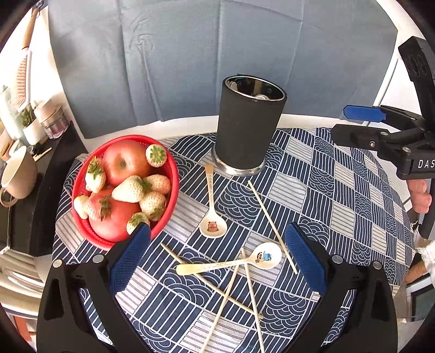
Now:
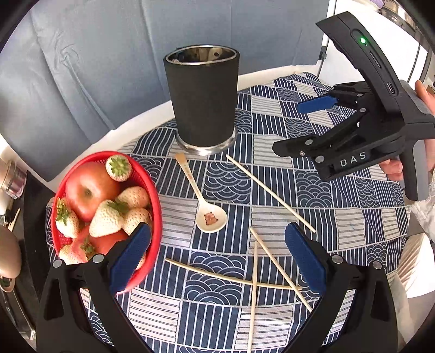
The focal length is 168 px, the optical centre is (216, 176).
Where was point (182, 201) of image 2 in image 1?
[195, 203]
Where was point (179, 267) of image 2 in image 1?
[169, 255]
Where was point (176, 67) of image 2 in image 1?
[230, 91]
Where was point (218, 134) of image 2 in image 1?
[247, 160]
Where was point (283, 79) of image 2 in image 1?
[325, 129]
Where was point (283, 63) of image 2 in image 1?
[330, 114]
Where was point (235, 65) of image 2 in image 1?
[281, 106]
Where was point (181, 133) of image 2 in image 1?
[217, 148]
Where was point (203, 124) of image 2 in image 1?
[237, 148]
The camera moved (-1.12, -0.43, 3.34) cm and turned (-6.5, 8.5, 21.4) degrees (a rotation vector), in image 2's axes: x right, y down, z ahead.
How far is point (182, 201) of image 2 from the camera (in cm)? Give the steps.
Same point in image 1: (195, 203)
Lens distortion: small
With the camera's turn undone = (195, 203) rotated by (6.5, -8.5, -21.4) degrees = (178, 195)
Shift in y = 195 - 201 = -6 px, too small to triangulate
Estimated depth ~ 24.6 cm
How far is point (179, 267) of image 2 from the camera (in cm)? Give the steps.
Same point in image 1: (169, 255)
Lens distortion: too large to triangulate
Estimated depth ~ 19.5 cm
